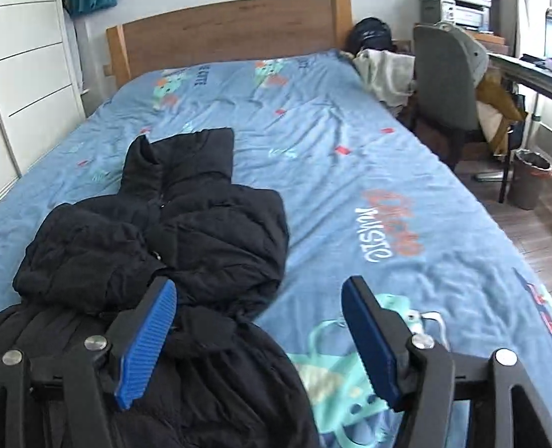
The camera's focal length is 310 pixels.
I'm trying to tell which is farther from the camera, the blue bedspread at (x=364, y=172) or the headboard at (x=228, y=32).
headboard
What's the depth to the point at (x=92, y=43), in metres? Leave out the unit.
1.586
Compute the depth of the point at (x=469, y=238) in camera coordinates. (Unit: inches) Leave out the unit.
19.6
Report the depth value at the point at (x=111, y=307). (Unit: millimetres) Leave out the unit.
369
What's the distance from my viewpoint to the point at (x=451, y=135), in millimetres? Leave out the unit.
1192
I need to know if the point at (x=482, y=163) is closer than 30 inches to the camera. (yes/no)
No.
